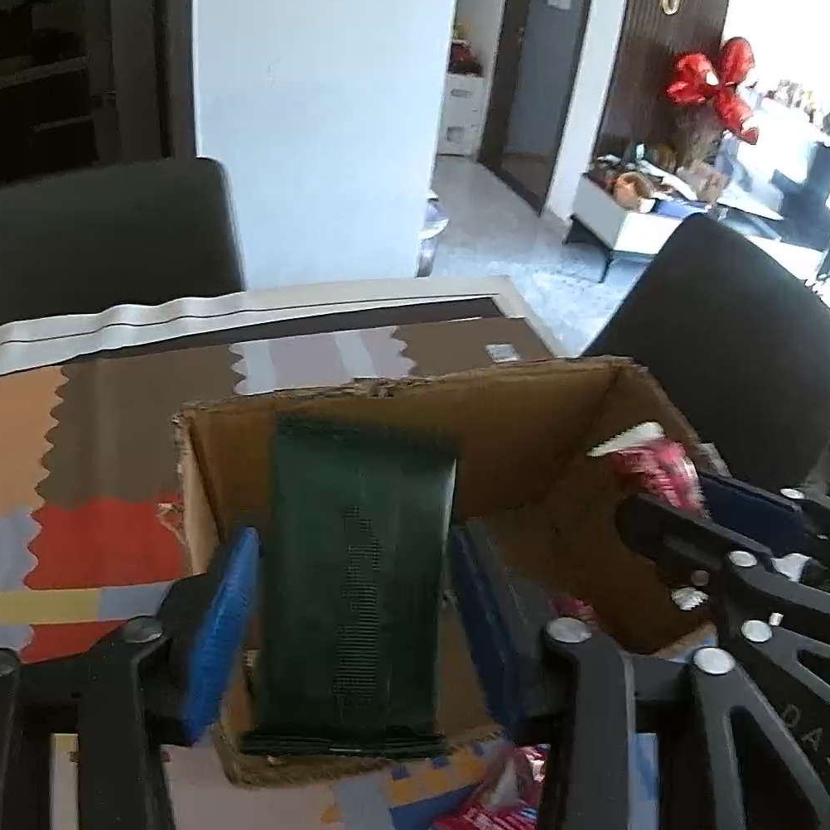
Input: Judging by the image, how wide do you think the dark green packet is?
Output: around 4.3cm
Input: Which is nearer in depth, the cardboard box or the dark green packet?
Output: the dark green packet
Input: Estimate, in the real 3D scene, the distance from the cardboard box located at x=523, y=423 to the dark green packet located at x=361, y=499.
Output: around 16.4cm
